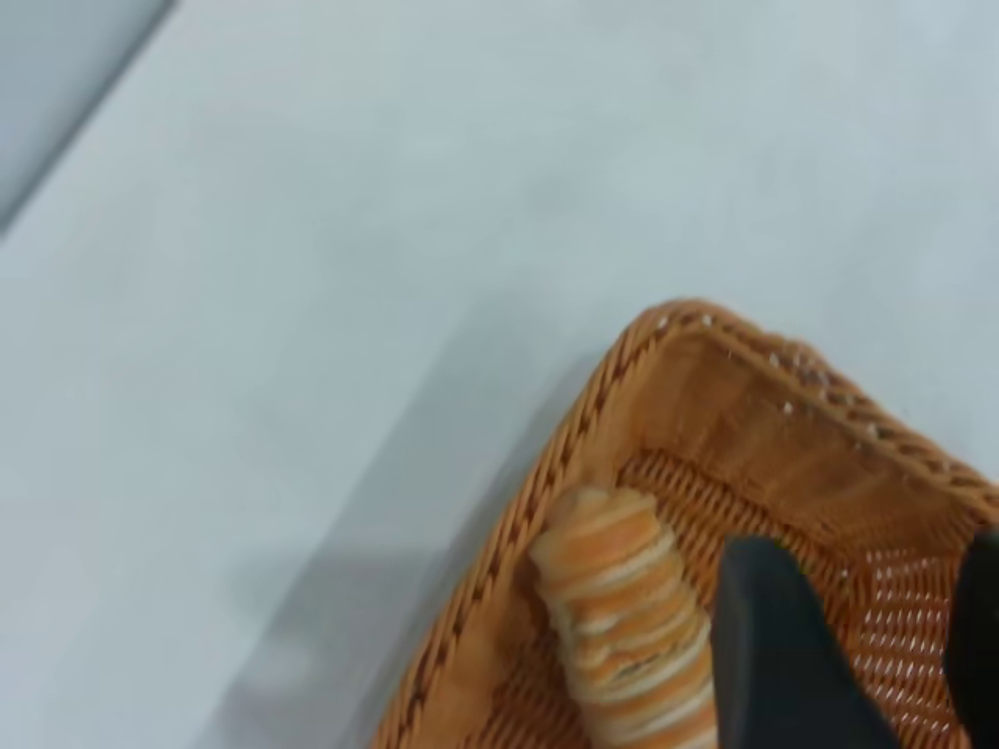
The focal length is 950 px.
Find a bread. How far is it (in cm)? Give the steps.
Location: (632, 628)
Opposite edges: (561, 643), (697, 602)
Span in pixels = sqrt((697 - 561)^2 + (643 - 602)^2) = 142 px
Physical span ≈ 5.8 cm
Depth = focal length * physical span / span in pixels = 950 * 5.8 / 142 = 38.8 cm
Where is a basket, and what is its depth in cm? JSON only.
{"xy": [706, 412], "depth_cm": 43.2}
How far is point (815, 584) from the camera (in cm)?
46.1
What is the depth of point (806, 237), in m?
0.53
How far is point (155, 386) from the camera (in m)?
0.46
